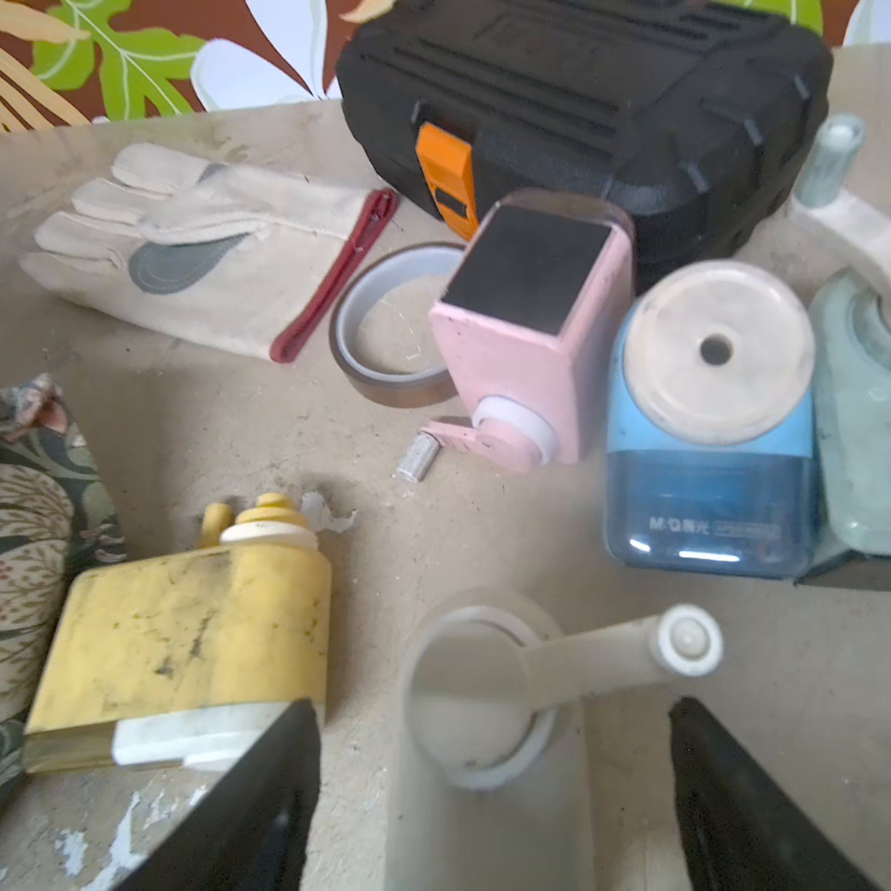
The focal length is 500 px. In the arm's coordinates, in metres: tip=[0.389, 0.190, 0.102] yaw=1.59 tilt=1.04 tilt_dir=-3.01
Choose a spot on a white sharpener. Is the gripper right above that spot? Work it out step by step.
White sharpener: pixel (491, 770)
Spot straight below the gripper: (503, 734)
Gap right in the image ≈ -0.004 m
Gap up in the image ≈ -0.006 m
Image right, in the arm's axes = (cos(yaw), sin(yaw)) = (cos(1.59), sin(1.59)) = (-0.019, 1.000)
Image up, in the arm's axes = (-sin(yaw), cos(yaw)) = (-1.000, -0.019)
Move = gap right × image right + gap up × image up = -0.004 × (-0.019, 1.000) + (-0.006) × (-1.000, -0.019) = (0.006, -0.004) m
Target = tip + move = (0.389, 0.190) + (0.006, -0.004) = (0.395, 0.186) m
Distance to move = √(0.006² + (-0.004)²) = 0.007 m
Lined up (within 0.02 m)? 0.007 < 0.02, so yes
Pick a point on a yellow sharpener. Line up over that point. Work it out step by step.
Yellow sharpener: pixel (190, 640)
Spot straight below the gripper: (503, 734)
Gap right in the image ≈ -0.106 m
Gap up in the image ≈ 0.026 m
Image right, in the arm's axes = (cos(yaw), sin(yaw)) = (cos(1.59), sin(1.59)) = (-0.019, 1.000)
Image up, in the arm's axes = (-sin(yaw), cos(yaw)) = (-1.000, -0.019)
Move = gap right × image right + gap up × image up = -0.106 × (-0.019, 1.000) + 0.026 × (-1.000, -0.019) = (-0.024, -0.106) m
Target = tip + move = (0.389, 0.190) + (-0.024, -0.106) = (0.365, 0.084) m
Distance to move = √((-0.024)² + (-0.106)²) = 0.109 m
Lined up before the move (within 0.02 m)? 0.109 ≥ 0.02, so no
